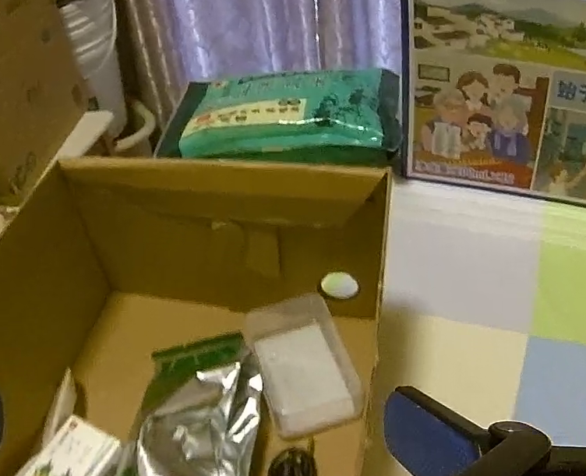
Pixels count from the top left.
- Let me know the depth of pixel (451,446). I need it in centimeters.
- The range from the camera to pixel (451,446) is 10.0cm.
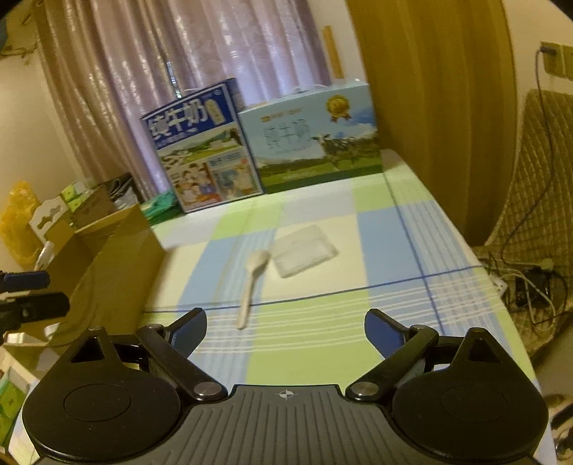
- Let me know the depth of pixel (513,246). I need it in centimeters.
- The range from the camera to pixel (513,246) is 57.9cm.
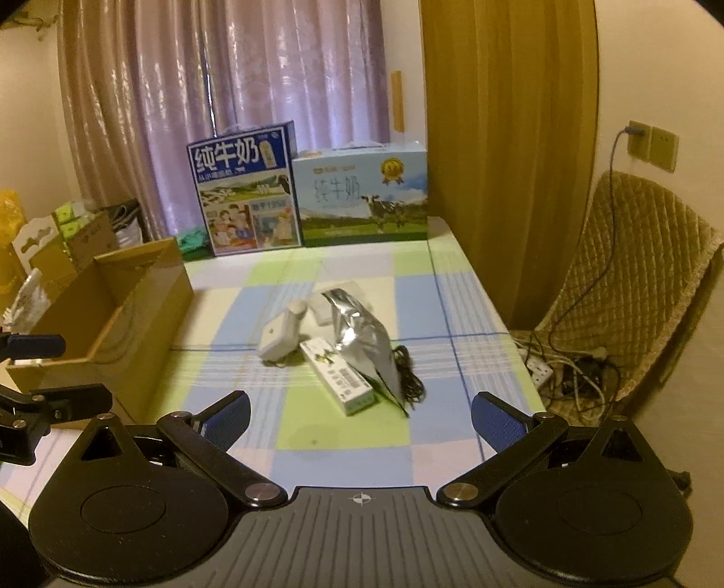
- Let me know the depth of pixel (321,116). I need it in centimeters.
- The range from the camera to pixel (321,116) is 136.2cm.
